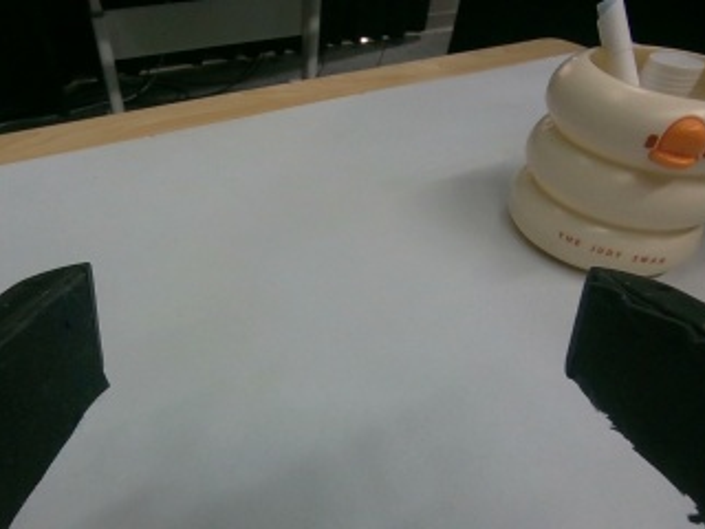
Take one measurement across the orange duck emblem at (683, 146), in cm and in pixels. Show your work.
Physical span ~ 1.9 cm
Edges: (666, 128), (697, 160)
Apparent span = sqrt((697 - 666)**2 + (160 - 128)**2) = 45 px
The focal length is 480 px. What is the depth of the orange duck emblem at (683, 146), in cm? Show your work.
Depth = focal length * physical span / apparent span = 480 * 1.9 / 45 = 20.3 cm
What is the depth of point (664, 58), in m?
0.248
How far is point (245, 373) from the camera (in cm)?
21.3
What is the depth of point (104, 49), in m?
1.496
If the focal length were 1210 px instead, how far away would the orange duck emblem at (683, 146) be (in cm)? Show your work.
Depth = focal length * physical span / apparent span = 1210 * 1.9 / 45 = 51.1 cm
